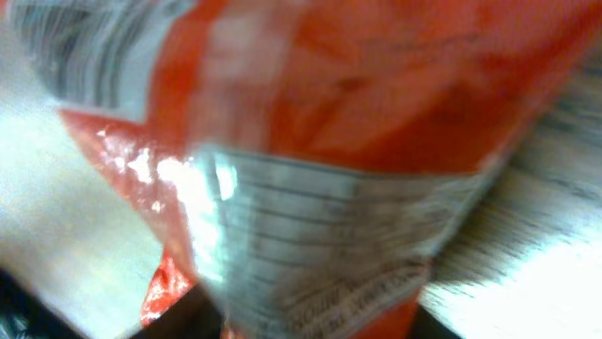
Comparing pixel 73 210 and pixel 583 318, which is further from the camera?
pixel 73 210

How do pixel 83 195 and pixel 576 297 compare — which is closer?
pixel 576 297

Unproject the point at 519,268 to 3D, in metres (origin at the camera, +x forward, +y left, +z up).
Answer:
(0.075, -0.055, -0.025)

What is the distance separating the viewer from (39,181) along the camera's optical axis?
0.613 ft

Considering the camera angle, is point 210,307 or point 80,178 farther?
point 80,178

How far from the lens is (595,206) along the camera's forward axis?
0.062 meters

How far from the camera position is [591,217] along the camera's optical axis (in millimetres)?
63

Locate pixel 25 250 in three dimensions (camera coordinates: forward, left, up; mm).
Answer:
(259, 233, -70)

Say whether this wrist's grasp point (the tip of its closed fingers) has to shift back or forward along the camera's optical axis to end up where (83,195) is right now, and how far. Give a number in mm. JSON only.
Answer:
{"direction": "forward", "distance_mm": 72}

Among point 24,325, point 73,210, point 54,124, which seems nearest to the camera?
point 54,124

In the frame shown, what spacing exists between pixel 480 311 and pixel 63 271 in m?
0.284

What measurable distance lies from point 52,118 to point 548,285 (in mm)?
204

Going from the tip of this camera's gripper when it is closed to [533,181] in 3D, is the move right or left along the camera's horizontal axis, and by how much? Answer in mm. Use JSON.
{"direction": "right", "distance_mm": 51}

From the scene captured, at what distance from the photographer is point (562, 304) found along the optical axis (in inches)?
2.88

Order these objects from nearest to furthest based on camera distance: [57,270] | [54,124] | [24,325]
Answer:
1. [54,124]
2. [57,270]
3. [24,325]

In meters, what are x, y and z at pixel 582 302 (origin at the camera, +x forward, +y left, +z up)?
(0.071, -0.066, -0.031)

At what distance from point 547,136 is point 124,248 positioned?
19.1cm

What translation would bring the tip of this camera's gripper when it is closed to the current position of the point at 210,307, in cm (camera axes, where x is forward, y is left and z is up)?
(-2.5, 2.0, 0.3)

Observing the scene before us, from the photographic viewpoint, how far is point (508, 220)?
0.234ft

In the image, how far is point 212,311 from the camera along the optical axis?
0.230 feet

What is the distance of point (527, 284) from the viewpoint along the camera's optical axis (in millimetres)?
75

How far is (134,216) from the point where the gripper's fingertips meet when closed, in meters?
0.099

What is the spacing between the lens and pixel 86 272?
21.5 centimetres

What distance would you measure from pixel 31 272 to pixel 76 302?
2.67 inches

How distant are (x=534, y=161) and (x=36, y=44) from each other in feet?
0.594

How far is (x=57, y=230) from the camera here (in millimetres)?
207

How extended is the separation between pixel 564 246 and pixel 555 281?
10 millimetres
